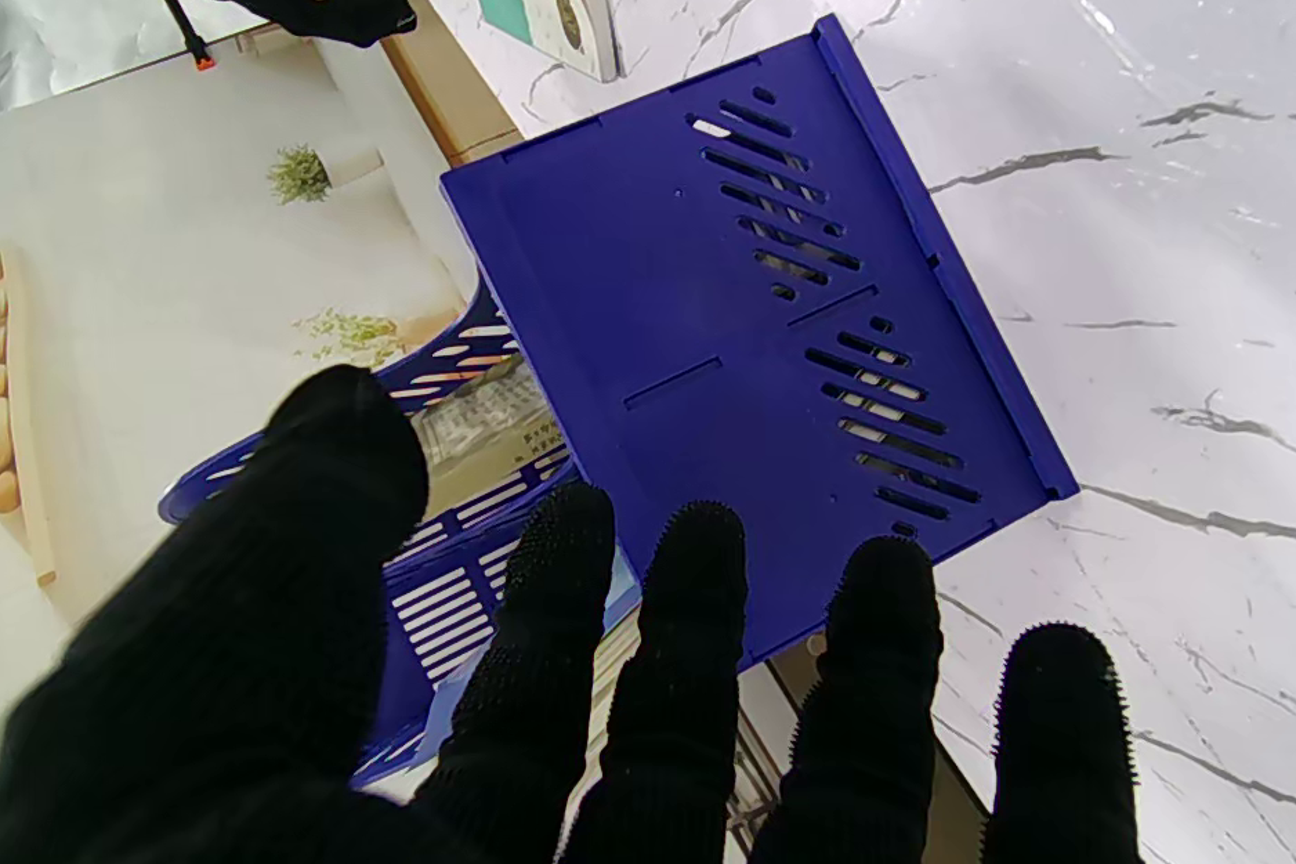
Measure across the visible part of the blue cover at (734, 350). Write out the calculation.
True size ≈ 12.5 cm
Edge pixels: (567, 436), (949, 240)
Size in the image = √((949 − 567)² + (436 − 240)²) = 429 px
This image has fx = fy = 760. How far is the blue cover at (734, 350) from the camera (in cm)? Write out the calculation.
Depth = focal length × true size ÷ size in the image = 760 × 12.5 ÷ 429 = 22.1 cm
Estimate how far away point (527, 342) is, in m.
0.206
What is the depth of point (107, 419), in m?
0.718
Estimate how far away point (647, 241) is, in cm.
21.3
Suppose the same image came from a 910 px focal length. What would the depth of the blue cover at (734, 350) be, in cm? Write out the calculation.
Depth = focal length × true size ÷ size in the image = 910 × 12.5 ÷ 429 = 26.5 cm
